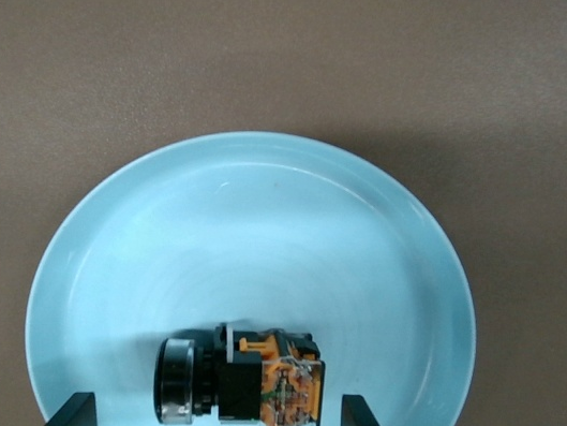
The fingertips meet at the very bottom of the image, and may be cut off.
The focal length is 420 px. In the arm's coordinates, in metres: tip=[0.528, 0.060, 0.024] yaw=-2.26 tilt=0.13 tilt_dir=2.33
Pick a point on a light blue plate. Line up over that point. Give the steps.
Light blue plate: at (252, 235)
Spot straight below the gripper: (218, 417)
Error right in the picture ≈ 0.015 m
Error up in the picture ≈ 0.068 m
Picture right, in the arm's axes = (cos(yaw), sin(yaw)) = (cos(-2.26), sin(-2.26)) = (-0.636, -0.772)
Picture up, in the arm's axes = (-sin(yaw), cos(yaw)) = (0.772, -0.636)
Move = error right × picture right + error up × picture up = 0.015 × (-0.636, -0.772) + 0.068 × (0.772, -0.636) = (0.043, -0.055) m
Goal = tip + move = (0.528, 0.060) + (0.043, -0.055) = (0.571, 0.005) m
Distance to move = √(0.043² + (-0.055)²) = 0.070 m
Lined up before the move (within 0.02 m)? 0.070 ≥ 0.02, so no
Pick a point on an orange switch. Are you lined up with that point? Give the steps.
Orange switch: at (268, 383)
Spot straight below the gripper: (218, 417)
Error right in the picture ≈ 0.020 m
Error up in the picture ≈ 0.013 m
Picture right, in the arm's axes = (cos(yaw), sin(yaw)) = (cos(-2.26), sin(-2.26)) = (-0.636, -0.772)
Picture up, in the arm's axes = (-sin(yaw), cos(yaw)) = (0.772, -0.636)
Move = error right × picture right + error up × picture up = 0.020 × (-0.636, -0.772) + 0.013 × (0.772, -0.636) = (-0.003, -0.024) m
Goal = tip + move = (0.528, 0.060) + (-0.003, -0.024) = (0.525, 0.036) m
Distance to move = √((-0.003)² + (-0.024)²) = 0.024 m
Lined up (within 0.02 m)? 0.024 ≥ 0.02, so no
